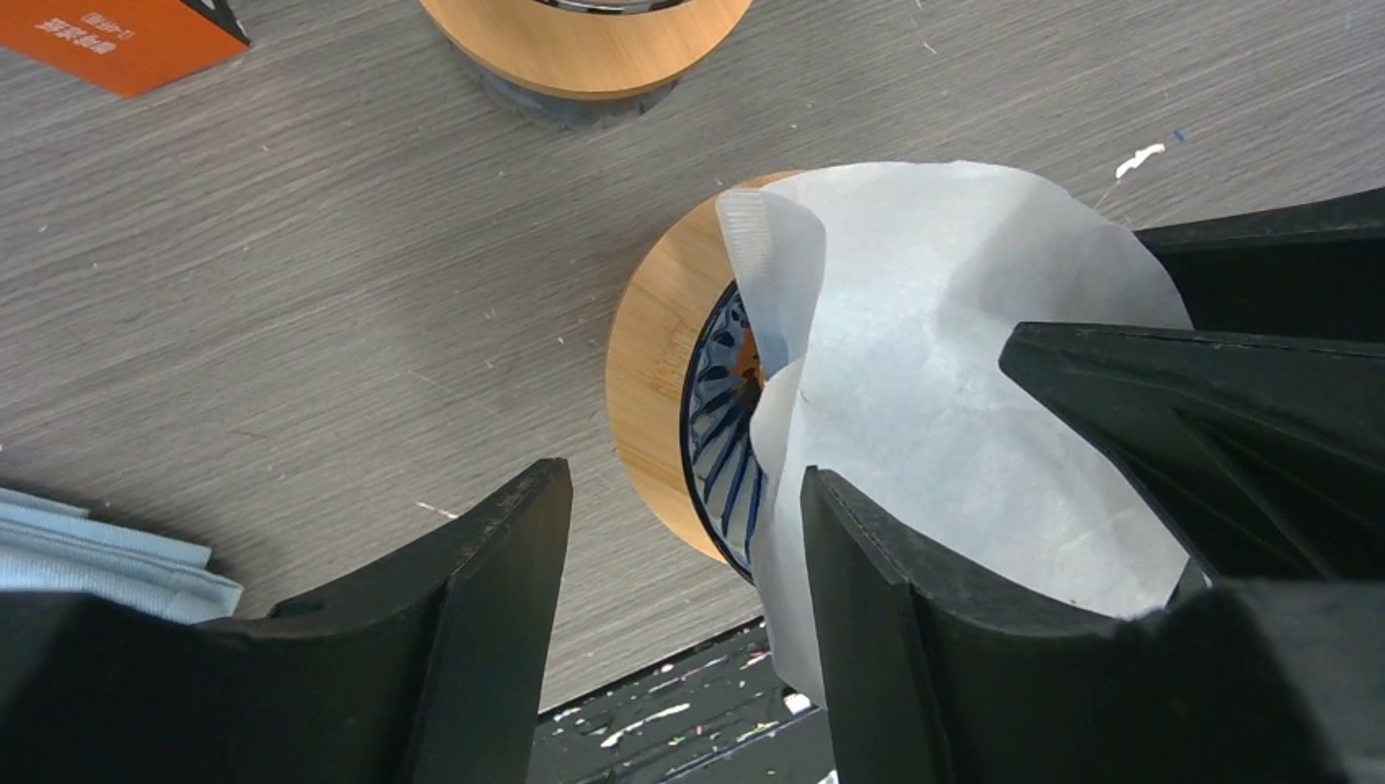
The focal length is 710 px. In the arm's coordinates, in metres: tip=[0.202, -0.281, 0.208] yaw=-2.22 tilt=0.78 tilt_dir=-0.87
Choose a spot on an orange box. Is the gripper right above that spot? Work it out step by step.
Orange box: pixel (128, 44)
Going straight down, the gripper lands at: (646, 438)
Offset right in the picture ≈ -0.165 m
Offset up in the picture ≈ 0.127 m
Picture right, in the arm's axes = (cos(yaw), sin(yaw)) = (cos(-2.22), sin(-2.22)) = (-0.605, -0.797)
Picture up, in the arm's axes = (-sin(yaw), cos(yaw)) = (0.797, -0.605)
Move = offset right × picture right + offset up × picture up = -0.165 × (-0.605, -0.797) + 0.127 × (0.797, -0.605) = (0.201, 0.055) m
Target = tip + move = (0.202, -0.281) + (0.201, 0.055) = (0.403, -0.226) m
Length of the move = √(0.201² + 0.055²) = 0.208 m
Lined up (within 0.02 m)? 0.208 ≥ 0.02, so no
